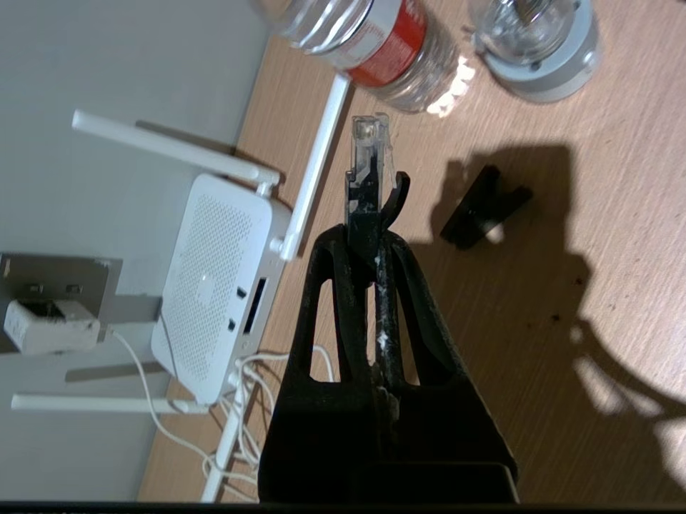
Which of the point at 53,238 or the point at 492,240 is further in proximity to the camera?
the point at 53,238

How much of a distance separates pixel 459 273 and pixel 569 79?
0.446 ft

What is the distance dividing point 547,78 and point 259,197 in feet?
0.782

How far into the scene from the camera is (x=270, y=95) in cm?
45.7

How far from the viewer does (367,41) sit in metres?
0.264

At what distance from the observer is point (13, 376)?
0.401m

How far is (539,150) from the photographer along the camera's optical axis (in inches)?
11.97

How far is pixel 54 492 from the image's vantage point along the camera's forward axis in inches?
18.57

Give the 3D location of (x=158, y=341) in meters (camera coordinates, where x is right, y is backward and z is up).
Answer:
(-0.197, -0.487, -0.090)

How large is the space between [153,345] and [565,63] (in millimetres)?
448

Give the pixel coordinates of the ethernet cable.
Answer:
(368, 143)

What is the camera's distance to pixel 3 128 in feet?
1.118

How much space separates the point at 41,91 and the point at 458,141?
32.1 centimetres

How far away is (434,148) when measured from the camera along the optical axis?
1.138ft

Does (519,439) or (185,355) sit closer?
(519,439)

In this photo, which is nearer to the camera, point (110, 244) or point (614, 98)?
point (614, 98)

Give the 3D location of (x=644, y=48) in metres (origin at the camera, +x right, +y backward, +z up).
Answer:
(0.172, -0.275, 0.120)

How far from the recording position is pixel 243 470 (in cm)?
44.9
